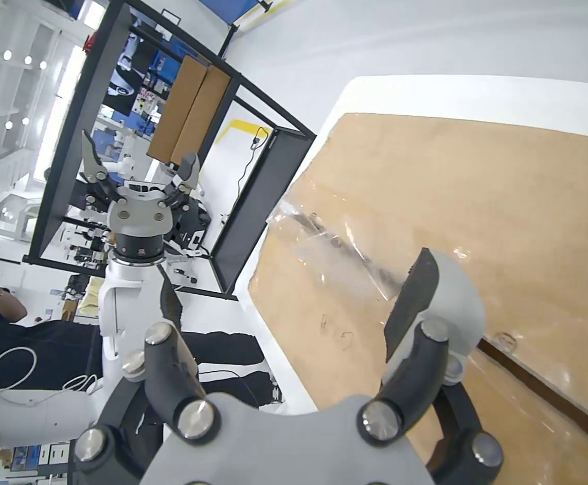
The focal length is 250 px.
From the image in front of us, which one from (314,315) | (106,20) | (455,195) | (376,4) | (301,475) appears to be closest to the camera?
(301,475)

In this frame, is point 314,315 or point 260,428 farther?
point 314,315

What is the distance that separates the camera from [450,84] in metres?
0.37

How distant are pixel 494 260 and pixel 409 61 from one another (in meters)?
1.50

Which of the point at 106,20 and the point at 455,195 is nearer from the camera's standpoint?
the point at 455,195

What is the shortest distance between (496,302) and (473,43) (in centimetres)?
137.9

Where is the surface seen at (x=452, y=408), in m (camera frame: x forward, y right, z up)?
(0.071, 0.047, -0.050)

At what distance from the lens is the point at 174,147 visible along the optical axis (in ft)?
2.46

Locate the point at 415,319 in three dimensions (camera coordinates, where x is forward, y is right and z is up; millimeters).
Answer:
(76, 37, -25)

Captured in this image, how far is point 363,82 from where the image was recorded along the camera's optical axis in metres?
0.53

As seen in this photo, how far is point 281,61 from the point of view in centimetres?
238.2

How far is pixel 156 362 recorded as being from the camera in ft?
0.23

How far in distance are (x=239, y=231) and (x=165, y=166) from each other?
43.8 centimetres

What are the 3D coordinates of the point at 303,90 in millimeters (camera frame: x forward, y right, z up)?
(1905, 58, 1144)

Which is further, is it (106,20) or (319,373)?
(106,20)

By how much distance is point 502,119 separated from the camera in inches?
11.78

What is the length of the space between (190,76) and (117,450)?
2.881ft

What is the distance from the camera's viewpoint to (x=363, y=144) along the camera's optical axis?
0.786ft

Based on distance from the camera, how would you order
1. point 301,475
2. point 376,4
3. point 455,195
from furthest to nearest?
point 376,4, point 455,195, point 301,475

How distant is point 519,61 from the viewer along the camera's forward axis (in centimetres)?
82.2

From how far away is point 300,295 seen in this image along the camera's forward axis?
0.24m

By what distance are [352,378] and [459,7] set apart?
1672 millimetres

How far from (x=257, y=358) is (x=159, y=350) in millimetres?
1308
